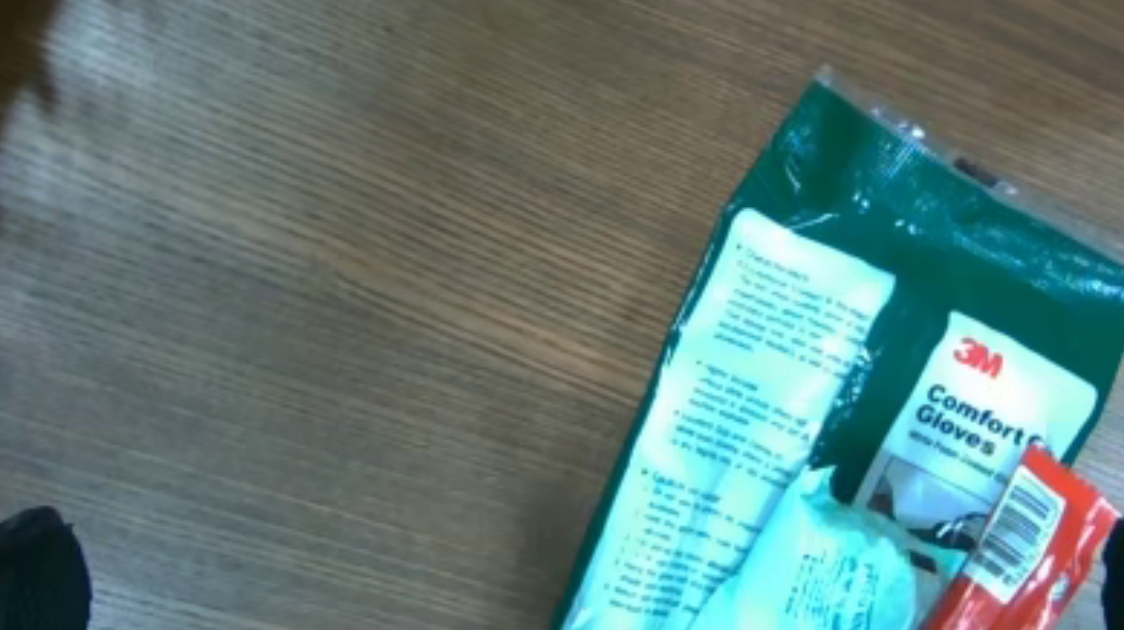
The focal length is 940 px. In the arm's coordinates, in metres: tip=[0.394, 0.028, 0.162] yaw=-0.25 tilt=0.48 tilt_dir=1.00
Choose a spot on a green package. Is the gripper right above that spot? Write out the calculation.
Green package: pixel (908, 322)
Spot straight below the gripper: (514, 344)
Offset right in the image ≈ 0.113 m
Offset up in the image ≈ 0.006 m
Image right, in the arm's axes = (cos(yaw), sin(yaw)) = (cos(-0.25), sin(-0.25)) = (0.969, -0.247)
Image up, in the arm's axes = (-sin(yaw), cos(yaw)) = (0.247, 0.969)
Move = offset right * image right + offset up * image up = 0.113 * (0.969, -0.247) + 0.006 * (0.247, 0.969) = (0.111, -0.022) m
New position = tip + move = (0.394, 0.028) + (0.111, -0.022) = (0.505, 0.006) m
Length of the move = sqrt(0.111^2 + (-0.022)^2) = 0.113 m
Lined up (within 0.02 m)? 0.113 >= 0.02, so no
